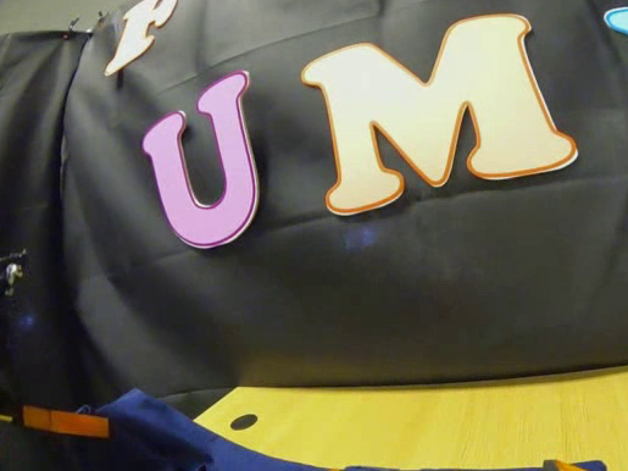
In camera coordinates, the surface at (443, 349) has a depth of 54.5 cm.
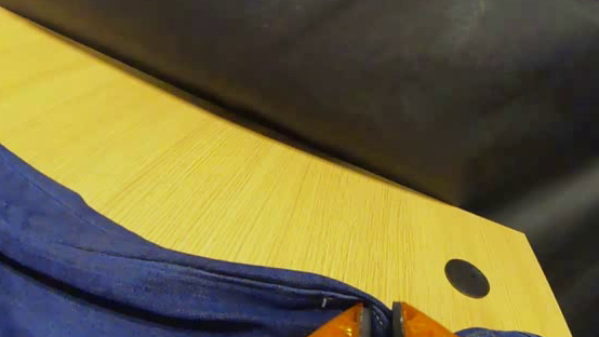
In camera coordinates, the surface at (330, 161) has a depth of 41.2 cm.
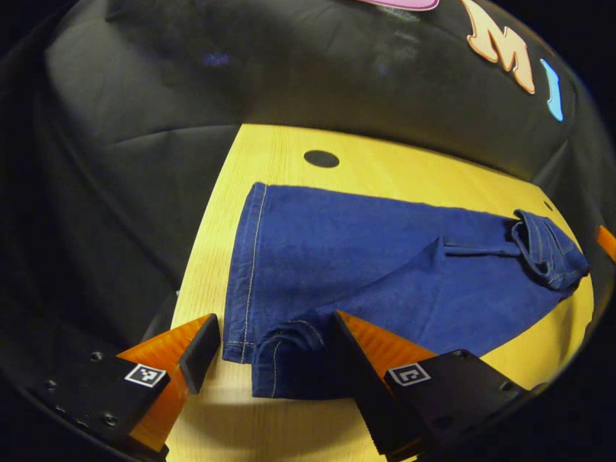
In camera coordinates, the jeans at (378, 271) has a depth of 19.0 cm.
